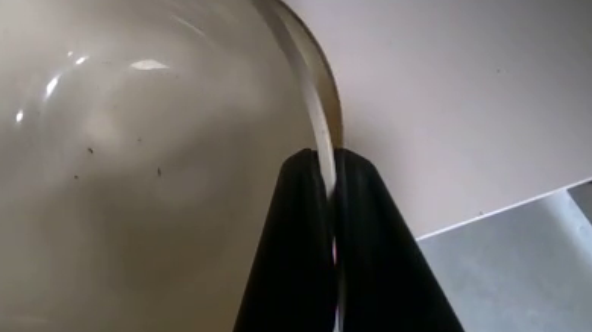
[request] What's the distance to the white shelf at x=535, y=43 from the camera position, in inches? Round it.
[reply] The white shelf at x=535, y=43 sits 7 inches from the camera.
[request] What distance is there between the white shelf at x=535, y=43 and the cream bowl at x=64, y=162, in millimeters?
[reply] The white shelf at x=535, y=43 and the cream bowl at x=64, y=162 sit about 181 millimeters from each other.
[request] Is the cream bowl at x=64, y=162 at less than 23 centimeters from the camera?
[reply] Yep
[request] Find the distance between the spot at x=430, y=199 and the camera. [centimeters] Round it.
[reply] Relative to the camera, the spot at x=430, y=199 sits at a depth of 19 centimeters.
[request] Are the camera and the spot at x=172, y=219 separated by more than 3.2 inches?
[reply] Yep
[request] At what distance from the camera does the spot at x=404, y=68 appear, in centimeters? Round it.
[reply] The camera is separated from the spot at x=404, y=68 by 20 centimeters.
